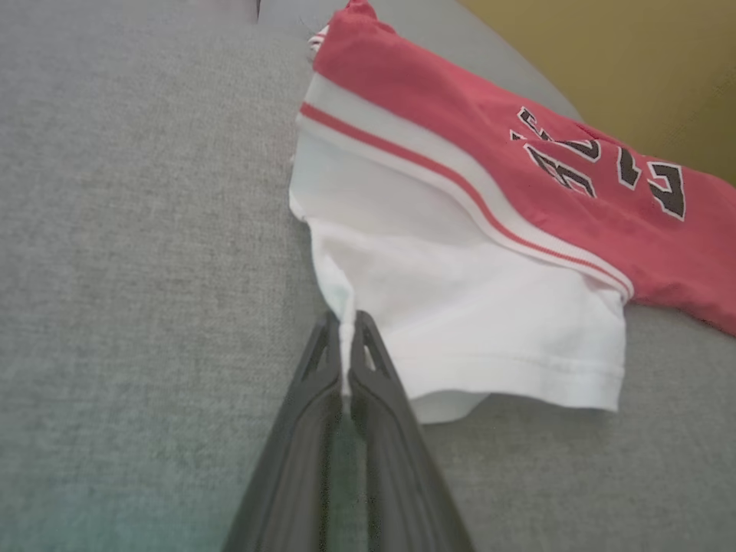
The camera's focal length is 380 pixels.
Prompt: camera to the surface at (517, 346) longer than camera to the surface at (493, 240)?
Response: no

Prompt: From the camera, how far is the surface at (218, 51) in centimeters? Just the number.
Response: 20.1

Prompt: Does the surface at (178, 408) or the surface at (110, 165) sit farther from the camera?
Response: surface at (110, 165)

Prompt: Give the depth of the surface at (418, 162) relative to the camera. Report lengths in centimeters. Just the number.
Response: 14.2

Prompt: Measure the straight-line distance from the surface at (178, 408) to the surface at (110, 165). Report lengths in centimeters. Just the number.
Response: 8.4

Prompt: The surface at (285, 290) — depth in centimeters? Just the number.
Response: 11.2

